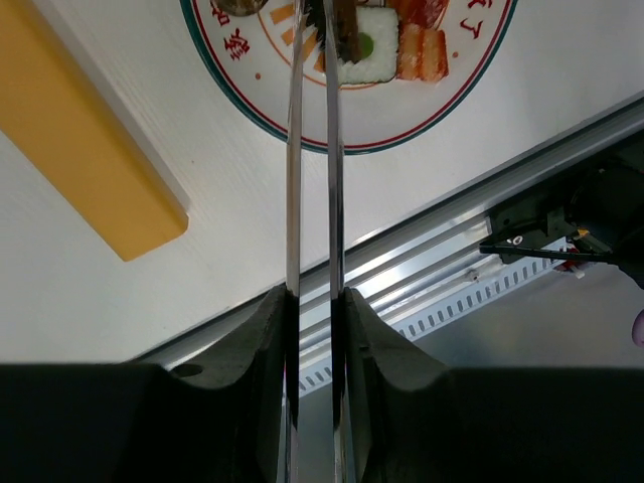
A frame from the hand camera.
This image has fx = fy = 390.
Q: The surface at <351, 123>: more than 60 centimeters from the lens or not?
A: no
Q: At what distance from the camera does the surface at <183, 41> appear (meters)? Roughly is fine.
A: 0.23 meters
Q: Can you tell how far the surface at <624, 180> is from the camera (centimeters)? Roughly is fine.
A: 33 centimeters
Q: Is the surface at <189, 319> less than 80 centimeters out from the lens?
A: yes
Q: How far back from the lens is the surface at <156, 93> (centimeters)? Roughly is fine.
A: 24 centimeters
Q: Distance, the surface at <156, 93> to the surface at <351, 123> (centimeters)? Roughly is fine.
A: 12 centimeters
